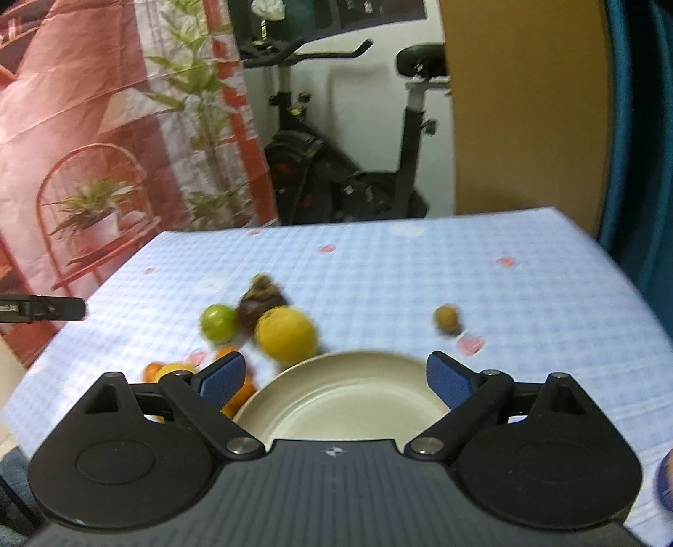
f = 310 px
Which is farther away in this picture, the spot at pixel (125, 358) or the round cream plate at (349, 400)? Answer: The spot at pixel (125, 358) is the farther one.
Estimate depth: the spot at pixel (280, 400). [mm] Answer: The depth is 245 mm.
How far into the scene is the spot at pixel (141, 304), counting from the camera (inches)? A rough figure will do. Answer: Approximately 17 in.
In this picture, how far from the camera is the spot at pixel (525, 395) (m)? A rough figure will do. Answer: It's roughly 0.07 m from the lens.
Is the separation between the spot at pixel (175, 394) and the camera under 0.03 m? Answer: No
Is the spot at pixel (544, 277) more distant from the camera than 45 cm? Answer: No
